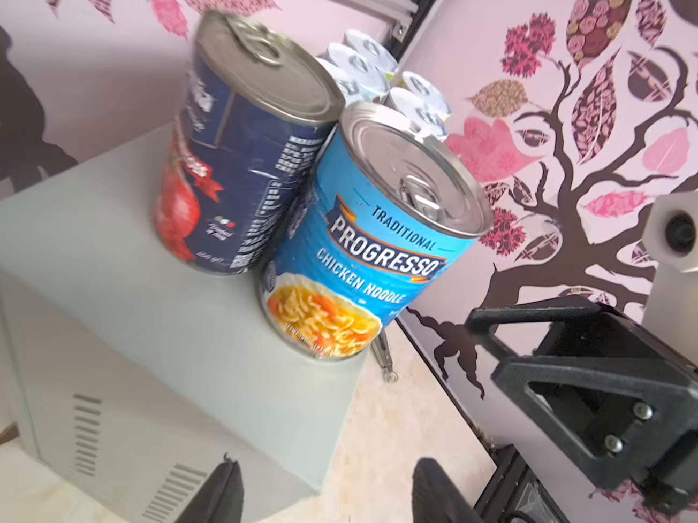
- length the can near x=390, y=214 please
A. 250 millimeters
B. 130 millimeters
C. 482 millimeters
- B
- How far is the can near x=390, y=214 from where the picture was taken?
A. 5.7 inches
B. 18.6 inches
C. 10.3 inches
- A
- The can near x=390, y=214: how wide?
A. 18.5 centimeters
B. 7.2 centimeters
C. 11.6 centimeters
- B
